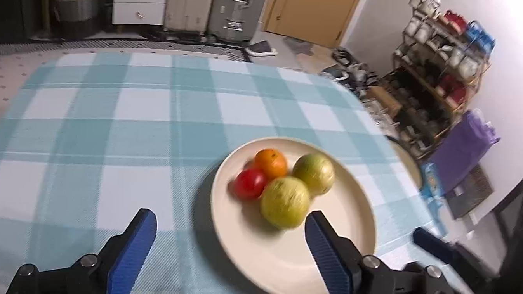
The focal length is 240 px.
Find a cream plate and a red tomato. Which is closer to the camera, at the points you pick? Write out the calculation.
Cream plate: pixel (274, 258), depth ≈ 21.1 cm
Red tomato: pixel (248, 184), depth ≈ 23.5 cm
Depths: 21.1 < 23.5
Closer to the camera: cream plate
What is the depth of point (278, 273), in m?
0.200
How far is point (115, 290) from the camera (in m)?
0.065
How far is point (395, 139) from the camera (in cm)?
76.2
